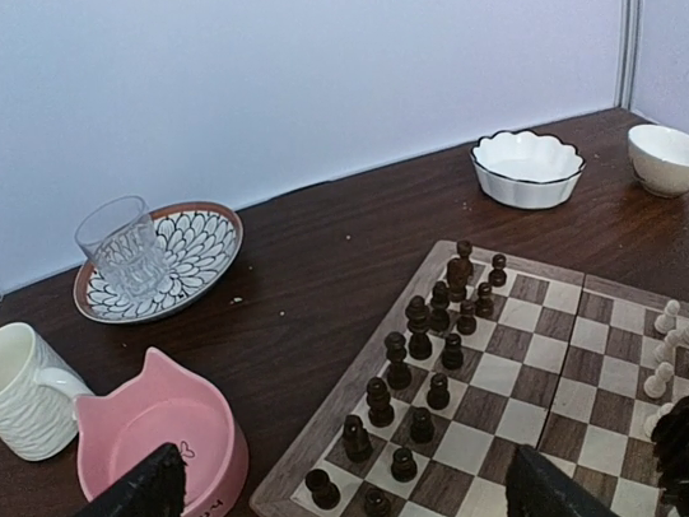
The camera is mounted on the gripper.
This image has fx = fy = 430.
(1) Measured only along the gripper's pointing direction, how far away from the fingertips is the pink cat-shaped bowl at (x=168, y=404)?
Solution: Looks like 16.9 centimeters.
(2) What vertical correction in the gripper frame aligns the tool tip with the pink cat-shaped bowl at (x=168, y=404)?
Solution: Move the gripper 15.5 centimeters down.
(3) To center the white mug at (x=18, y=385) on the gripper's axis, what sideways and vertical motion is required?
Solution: It's 25.2 centimeters to the left and 11.2 centimeters down.
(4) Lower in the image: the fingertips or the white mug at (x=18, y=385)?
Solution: In the image, the fingertips appear lower than the white mug at (x=18, y=385).
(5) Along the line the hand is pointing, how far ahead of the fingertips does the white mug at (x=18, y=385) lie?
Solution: 12.4 centimeters forward.
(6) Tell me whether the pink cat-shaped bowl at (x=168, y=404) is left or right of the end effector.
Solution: Going by the photo, left.
